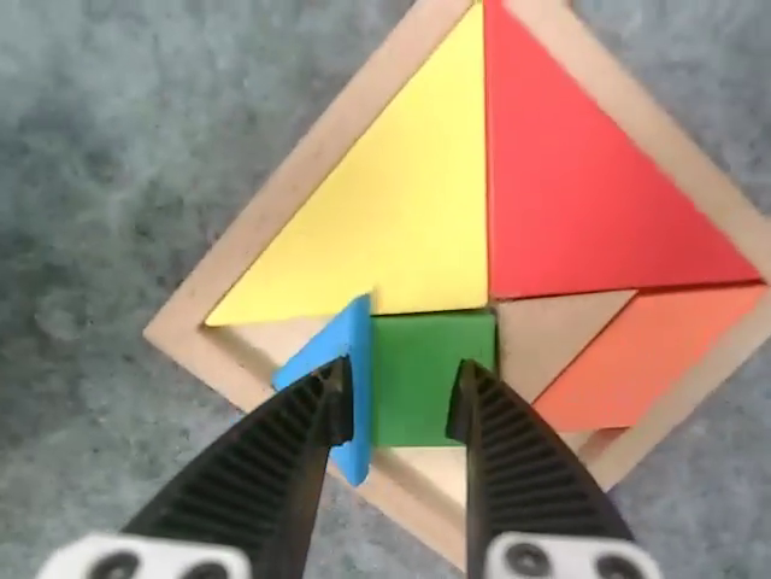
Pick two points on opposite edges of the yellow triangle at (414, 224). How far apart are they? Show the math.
Real size ≈ 4.6 cm
Endpoints: (341, 162), (486, 286)
Apparent size = sqrt((486 - 341)^2 + (286 - 162)^2) = 191 px
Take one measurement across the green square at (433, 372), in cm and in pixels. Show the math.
Real size ≈ 3.4 cm
Endpoints: (433, 314), (433, 445)
Apparent size = 445 - 314 = 131 px
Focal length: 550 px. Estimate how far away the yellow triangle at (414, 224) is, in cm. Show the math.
Depth = focal length * real size / apparent size = 550 * 4.6 / 191 = 13.2 cm
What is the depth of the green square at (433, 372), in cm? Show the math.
Depth = focal length * real size / apparent size = 550 * 3.4 / 131 = 14.3 cm
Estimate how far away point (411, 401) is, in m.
0.138
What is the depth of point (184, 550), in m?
0.072
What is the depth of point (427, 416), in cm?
13.9
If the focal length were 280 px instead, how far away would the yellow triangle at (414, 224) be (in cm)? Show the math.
Depth = focal length * real size / apparent size = 280 * 4.6 / 191 = 6.7 cm
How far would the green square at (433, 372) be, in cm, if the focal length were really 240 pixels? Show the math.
Depth = focal length * real size / apparent size = 240 * 3.4 / 131 = 6.2 cm
